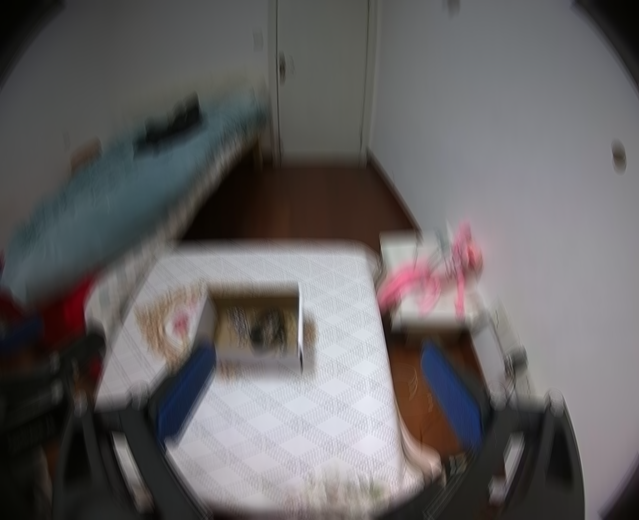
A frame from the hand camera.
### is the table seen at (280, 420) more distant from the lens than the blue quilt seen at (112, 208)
no

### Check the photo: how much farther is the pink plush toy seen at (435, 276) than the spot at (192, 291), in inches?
13.4

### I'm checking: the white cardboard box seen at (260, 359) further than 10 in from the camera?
yes

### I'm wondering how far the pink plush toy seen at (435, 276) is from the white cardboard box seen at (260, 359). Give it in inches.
28.5

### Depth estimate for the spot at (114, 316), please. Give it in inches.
17.5

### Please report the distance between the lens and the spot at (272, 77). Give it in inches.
64.5

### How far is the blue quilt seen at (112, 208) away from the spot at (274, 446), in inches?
27.4

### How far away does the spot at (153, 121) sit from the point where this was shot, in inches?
59.2

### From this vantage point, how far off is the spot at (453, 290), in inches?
32.7

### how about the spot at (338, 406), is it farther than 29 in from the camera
no

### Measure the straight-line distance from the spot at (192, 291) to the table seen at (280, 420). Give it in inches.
13.4

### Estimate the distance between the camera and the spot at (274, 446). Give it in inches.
11.6

